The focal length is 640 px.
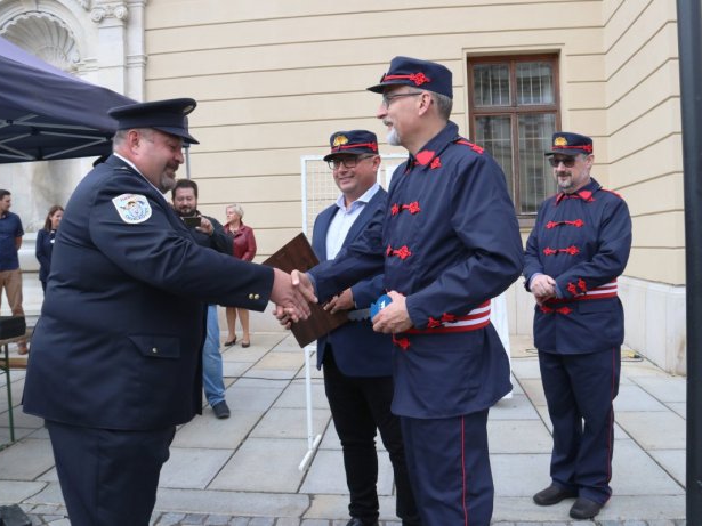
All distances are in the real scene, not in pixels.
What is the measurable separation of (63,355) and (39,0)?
9279mm

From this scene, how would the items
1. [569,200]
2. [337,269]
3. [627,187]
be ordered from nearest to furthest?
[337,269] < [569,200] < [627,187]

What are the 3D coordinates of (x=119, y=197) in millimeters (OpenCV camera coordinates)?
(-761, -214, 2096)

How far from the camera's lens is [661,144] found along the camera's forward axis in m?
6.48

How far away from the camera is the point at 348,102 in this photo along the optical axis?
8.73 metres

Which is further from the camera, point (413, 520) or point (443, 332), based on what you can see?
point (413, 520)

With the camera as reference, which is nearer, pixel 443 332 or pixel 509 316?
pixel 443 332

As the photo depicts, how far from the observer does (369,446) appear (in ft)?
10.5

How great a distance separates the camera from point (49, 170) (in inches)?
410

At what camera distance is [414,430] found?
2.26 metres

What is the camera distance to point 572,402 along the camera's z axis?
3561 millimetres

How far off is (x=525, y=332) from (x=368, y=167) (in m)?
5.78

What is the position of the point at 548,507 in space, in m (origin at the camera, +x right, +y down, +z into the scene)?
(1.08, 1.33, 3.49)

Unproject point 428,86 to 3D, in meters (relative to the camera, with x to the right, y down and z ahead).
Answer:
(0.29, -0.65, 2.36)

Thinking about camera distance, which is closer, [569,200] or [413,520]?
[413,520]

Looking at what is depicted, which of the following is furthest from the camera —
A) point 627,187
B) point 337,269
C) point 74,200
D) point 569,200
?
point 627,187

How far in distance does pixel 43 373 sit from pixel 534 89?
8.00m

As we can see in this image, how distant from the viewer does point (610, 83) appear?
8.17m

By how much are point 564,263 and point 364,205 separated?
3.87 feet

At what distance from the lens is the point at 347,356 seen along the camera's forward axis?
118 inches

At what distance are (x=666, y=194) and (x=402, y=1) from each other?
14.2ft

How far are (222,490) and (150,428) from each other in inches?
72.3

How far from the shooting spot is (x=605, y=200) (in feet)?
11.4
